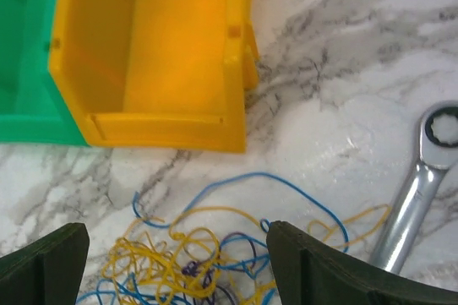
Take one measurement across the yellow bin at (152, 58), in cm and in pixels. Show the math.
True size: about 12.7 cm
Edges: (49, 67), (254, 67)
Size in the image = 254 - 49 = 205 px
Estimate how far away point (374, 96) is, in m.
0.218
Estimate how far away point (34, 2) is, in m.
0.313
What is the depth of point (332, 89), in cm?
22.7
